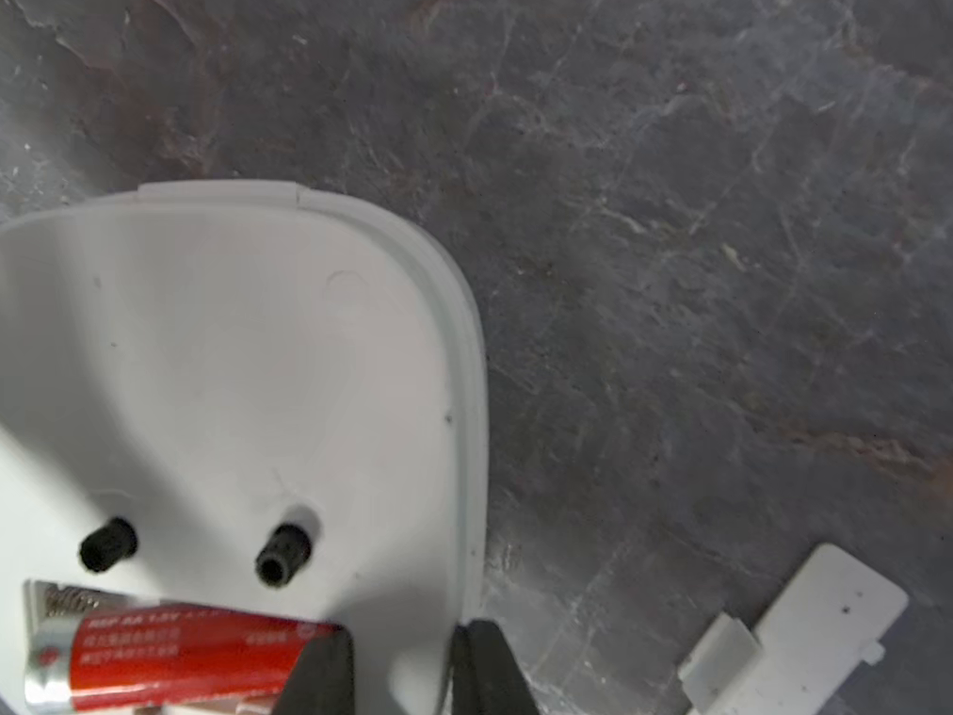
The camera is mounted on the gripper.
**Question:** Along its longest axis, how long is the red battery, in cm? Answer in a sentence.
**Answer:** Tip to tip, the red battery measures about 4.3 cm.

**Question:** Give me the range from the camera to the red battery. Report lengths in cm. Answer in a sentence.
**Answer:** From the viewpoint of this photo, the red battery is 9.7 cm away.

